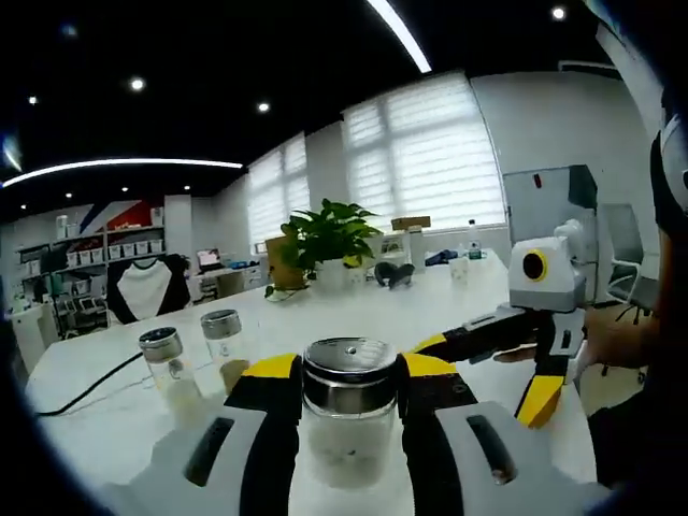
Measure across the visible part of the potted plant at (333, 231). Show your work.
Real size ~ 32.8 cm
Endpoints: (304, 273), (353, 203)
Apparent size = sqrt((353 - 304)**2 + (273 - 203)**2) = 85 px
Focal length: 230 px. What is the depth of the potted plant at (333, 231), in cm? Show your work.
Depth = focal length * real size / apparent size = 230 * 32.8 / 85 = 88.8 cm
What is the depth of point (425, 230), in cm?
223.0
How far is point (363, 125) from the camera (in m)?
2.456
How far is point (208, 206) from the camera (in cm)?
449.5
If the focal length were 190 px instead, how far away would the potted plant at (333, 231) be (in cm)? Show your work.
Depth = focal length * real size / apparent size = 190 * 32.8 / 85 = 73.3 cm
